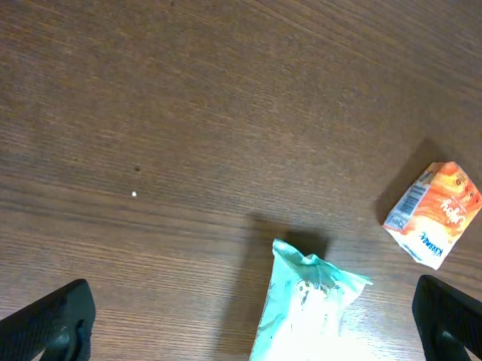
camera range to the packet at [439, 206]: 10.1 inches
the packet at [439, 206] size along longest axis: 3.1 inches
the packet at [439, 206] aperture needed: 2.2 inches
